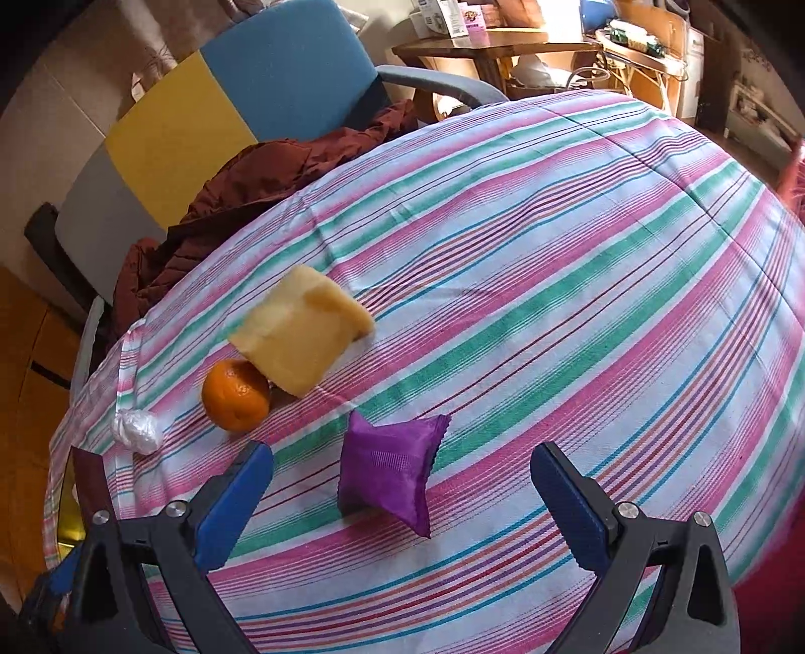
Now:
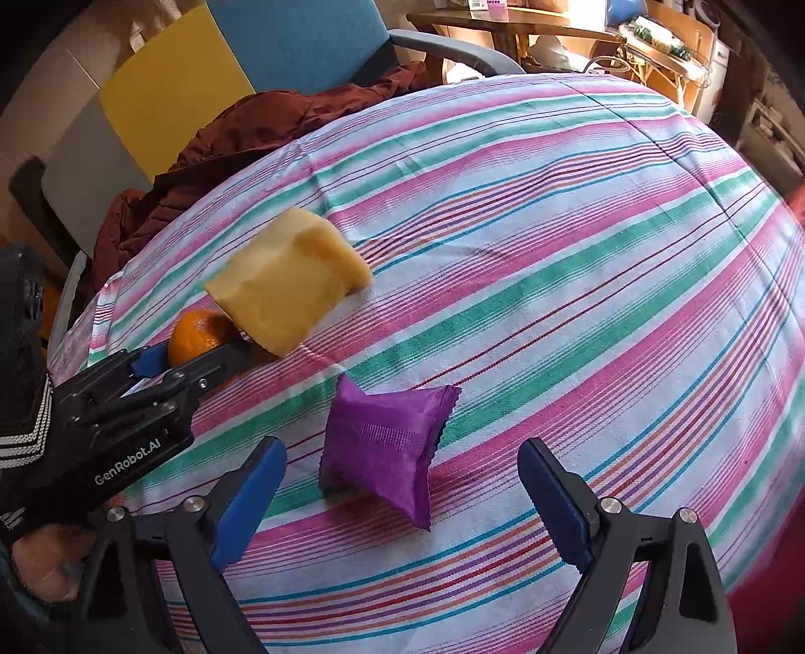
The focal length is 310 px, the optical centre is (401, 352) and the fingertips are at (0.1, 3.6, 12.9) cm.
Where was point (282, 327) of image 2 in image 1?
[299, 372]
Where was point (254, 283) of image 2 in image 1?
[272, 335]
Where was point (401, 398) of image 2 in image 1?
[401, 428]
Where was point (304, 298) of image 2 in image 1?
[316, 346]
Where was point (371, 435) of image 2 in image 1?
[378, 460]
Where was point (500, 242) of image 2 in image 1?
[486, 281]
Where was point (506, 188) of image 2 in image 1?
[491, 227]
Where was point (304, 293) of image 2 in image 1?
[316, 341]
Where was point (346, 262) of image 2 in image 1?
[350, 313]
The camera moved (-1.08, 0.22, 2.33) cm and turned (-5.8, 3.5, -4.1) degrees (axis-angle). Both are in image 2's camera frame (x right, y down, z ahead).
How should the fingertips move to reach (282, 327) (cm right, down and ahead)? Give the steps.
Same point in image 1: (299, 372)
Lens distortion: small
Without the rotation = (299, 372) rotated by (5.8, -3.5, 4.1) degrees = (278, 333)
Disparity in y = 333 − 327 = 6 px, too small to triangulate
Depth ≈ 15.6 cm
Right of the camera ≈ -6.3 cm
Down from the camera ≈ -1.3 cm
Offset = (right, down, depth) − fingertips = (-6.3, -1.3, 15.6) − (0.1, 3.6, 12.9) = (-6.4, -4.9, 2.7) cm
Between the fingers? no
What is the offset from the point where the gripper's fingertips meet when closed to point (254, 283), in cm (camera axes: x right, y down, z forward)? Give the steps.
Same point in image 1: (272, 335)
Lens distortion: too large to triangulate
Depth ≈ 13.3 cm
Right of the camera ≈ -6.9 cm
Down from the camera ≈ -3.3 cm
Offset = (right, down, depth) − fingertips = (-6.9, -3.3, 13.3) − (0.1, 3.6, 12.9) = (-7.0, -6.9, 0.4) cm
Between the fingers? no
